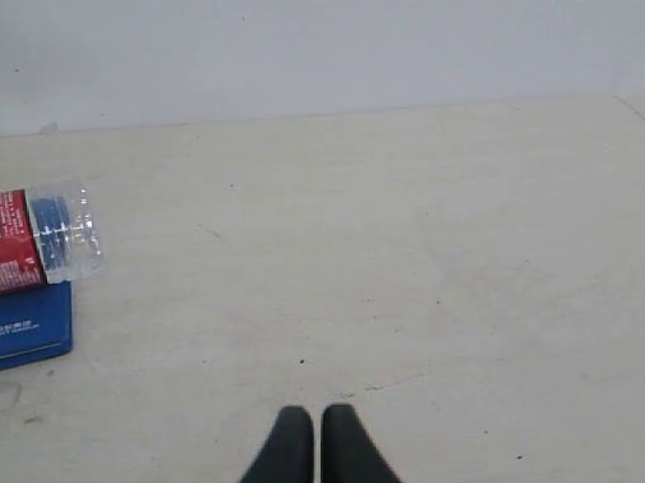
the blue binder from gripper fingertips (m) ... 0.32
